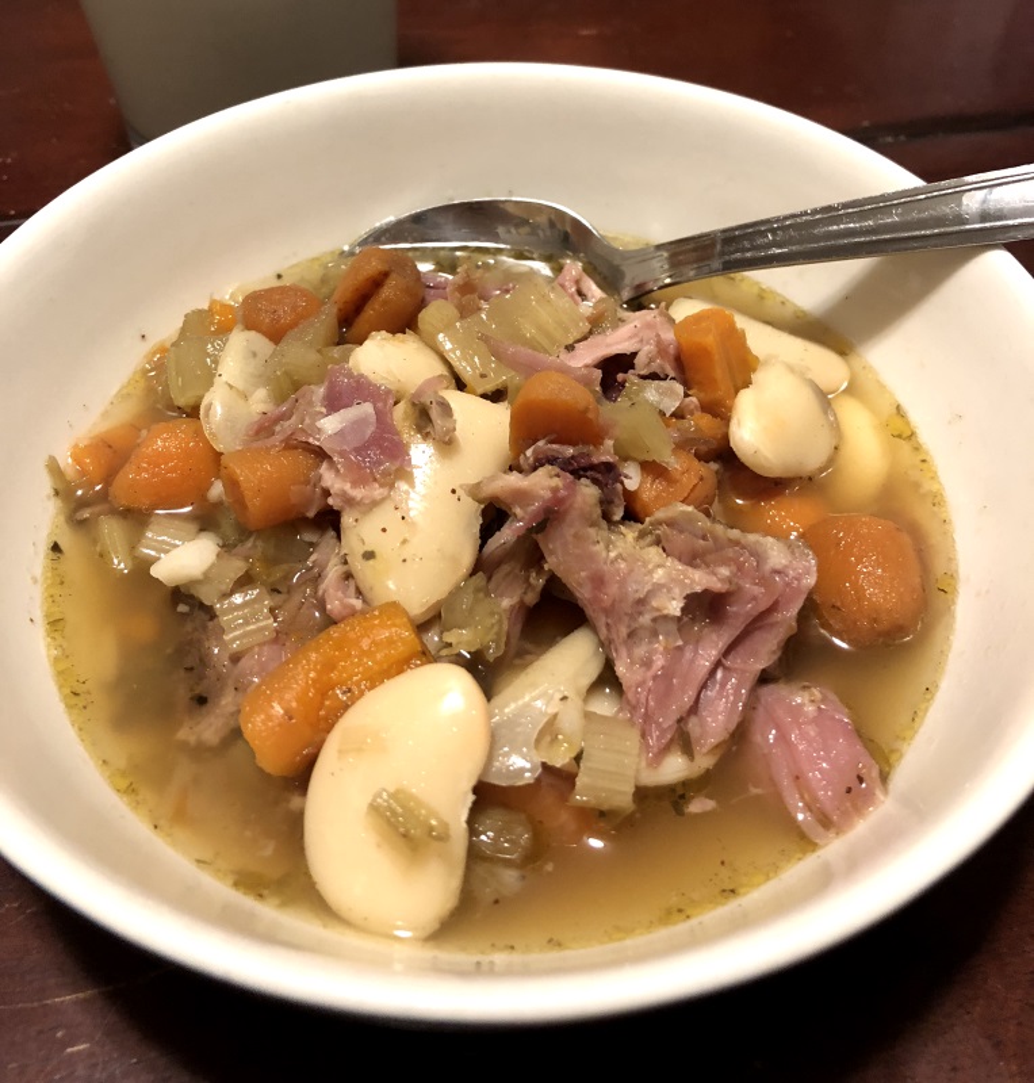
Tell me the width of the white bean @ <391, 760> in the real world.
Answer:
2.3 centimeters
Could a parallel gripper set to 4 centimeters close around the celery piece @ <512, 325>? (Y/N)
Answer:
Y
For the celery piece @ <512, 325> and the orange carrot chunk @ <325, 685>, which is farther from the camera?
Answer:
the celery piece
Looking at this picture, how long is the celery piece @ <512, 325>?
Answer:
2.6 centimeters
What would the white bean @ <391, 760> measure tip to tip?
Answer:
4.1 centimeters
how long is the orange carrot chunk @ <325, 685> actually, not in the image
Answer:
3.3 centimeters
